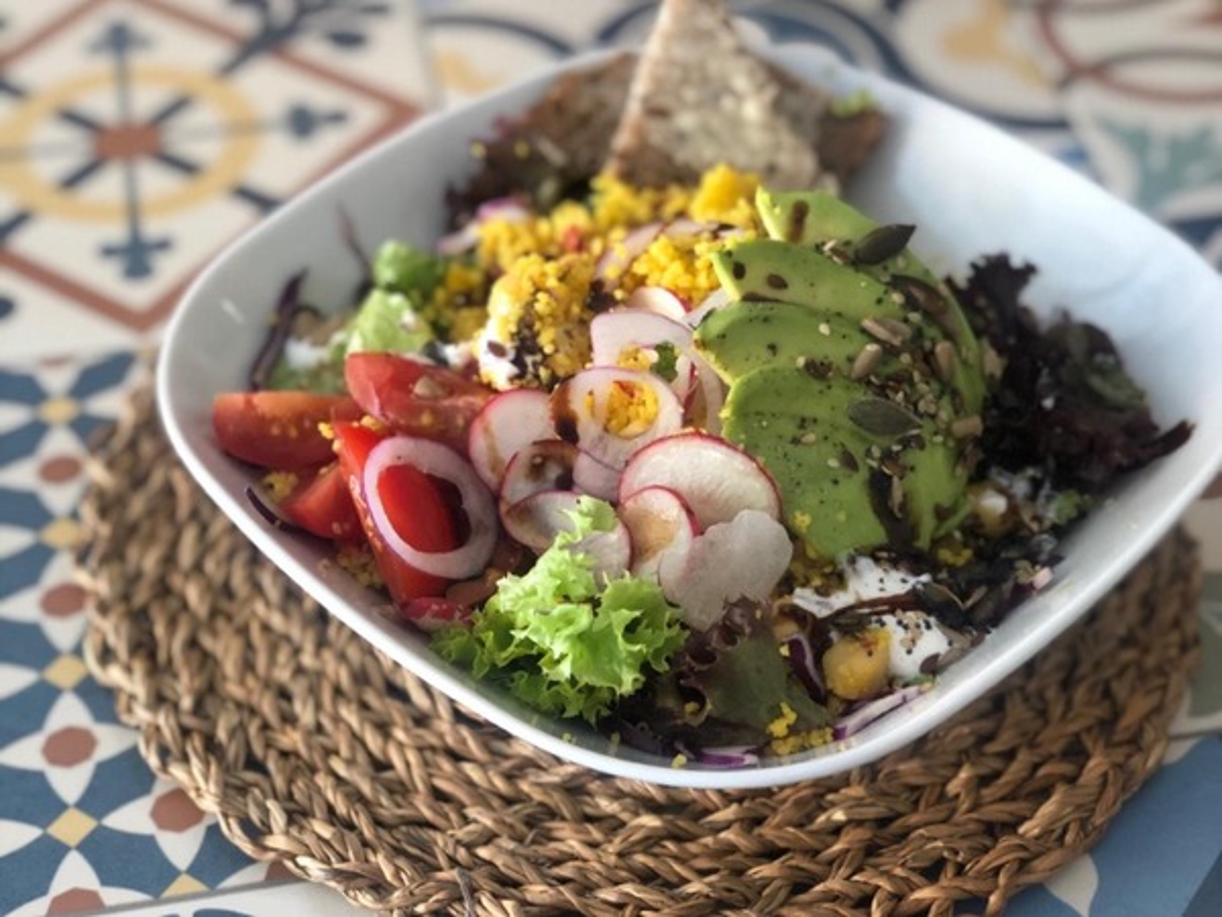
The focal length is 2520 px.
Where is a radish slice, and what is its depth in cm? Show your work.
Position in the image: (703, 477)
Endpoints: (630, 461), (779, 498)
Span in the image = sqrt((779 - 630)**2 + (498 - 461)**2) = 154 px
Physical span ~ 3.1 cm
Depth = focal length * physical span / span in the image = 2520 * 3.1 / 154 = 50.7 cm
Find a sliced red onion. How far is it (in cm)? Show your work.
Position in the image: (467, 496)
Endpoints: (381, 441), (483, 567)
Span in the image = sqrt((483 - 381)**2 + (567 - 441)**2) = 162 px
Physical span ~ 3.4 cm
Depth = focal length * physical span / span in the image = 2520 * 3.4 / 162 = 52.9 cm
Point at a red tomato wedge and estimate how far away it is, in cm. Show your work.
Position in the image: (404, 514)
Endpoints: (355, 424), (434, 594)
Span in the image = sqrt((434 - 355)**2 + (594 - 424)**2) = 187 px
Physical span ~ 3.9 cm
Depth = focal length * physical span / span in the image = 2520 * 3.9 / 187 = 52.6 cm
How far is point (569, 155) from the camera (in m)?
0.64
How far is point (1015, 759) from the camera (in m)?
0.53
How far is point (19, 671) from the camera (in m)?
0.57
